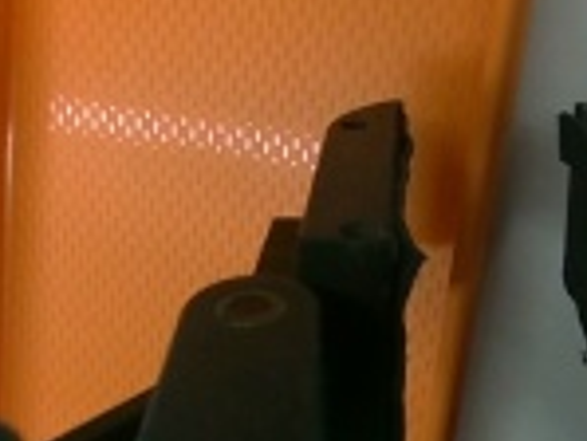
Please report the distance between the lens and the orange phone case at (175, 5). 120 millimetres.
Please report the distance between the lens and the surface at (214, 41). 120 millimetres.
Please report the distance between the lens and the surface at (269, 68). 118 millimetres.
